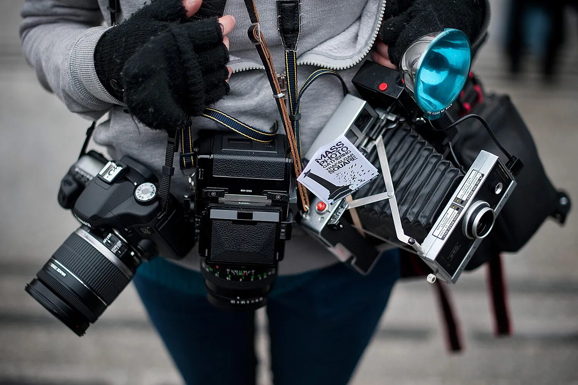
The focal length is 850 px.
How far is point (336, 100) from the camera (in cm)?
94.5
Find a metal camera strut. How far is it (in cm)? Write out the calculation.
Location: (389, 198)
Edge pixels: (375, 141), (420, 255)
Apparent size = √((420 - 375)² + (255 - 141)²) = 123 px
Real size ≈ 12.7 cm
Depth = focal length · real size / apparent size = 850 · 12.7 / 123 = 87.8 cm
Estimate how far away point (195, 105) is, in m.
0.850
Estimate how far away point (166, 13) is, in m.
0.851
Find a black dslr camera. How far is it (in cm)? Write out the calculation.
Location: (107, 238)
Edge pixels: (59, 318), (147, 168)
Apparent size = √((147 - 59)² + (318 - 168)²) = 174 px
Real size ≈ 18.6 cm
Depth = focal length · real size / apparent size = 850 · 18.6 / 174 = 90.9 cm
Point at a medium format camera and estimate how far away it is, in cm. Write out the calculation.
Location: (405, 185)
Edge pixels: (339, 107), (469, 258)
Apparent size = √((469 - 339)² + (258 - 107)²) = 199 px
Real size ≈ 20.9 cm
Depth = focal length · real size / apparent size = 850 · 20.9 / 199 = 89.3 cm
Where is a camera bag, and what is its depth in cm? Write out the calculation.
Location: (528, 179)
Edge pixels: (472, 75), (526, 242)
Apparent size = √((526 - 472)² + (242 - 75)²) = 176 px
Real size ≈ 20.0 cm
Depth = focal length · real size / apparent size = 850 · 20.0 / 176 = 96.6 cm
